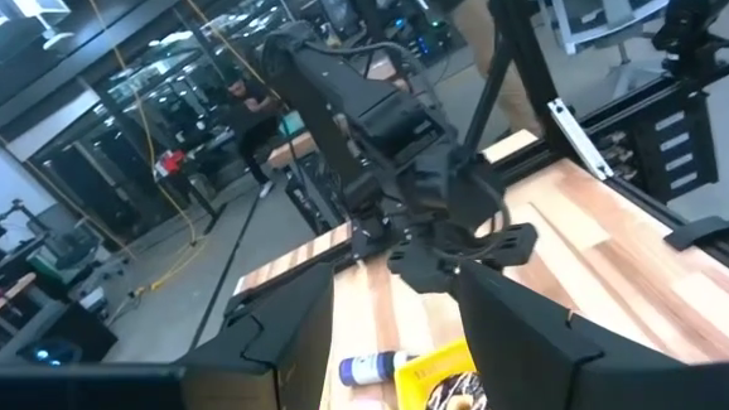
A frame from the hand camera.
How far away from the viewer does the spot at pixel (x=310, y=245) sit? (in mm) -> 951
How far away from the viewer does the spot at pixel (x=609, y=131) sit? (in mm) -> 712
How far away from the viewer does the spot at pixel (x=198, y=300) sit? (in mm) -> 3182
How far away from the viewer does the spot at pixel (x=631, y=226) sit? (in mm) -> 524
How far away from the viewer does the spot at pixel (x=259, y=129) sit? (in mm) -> 4477
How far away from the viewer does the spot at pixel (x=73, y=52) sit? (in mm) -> 4162
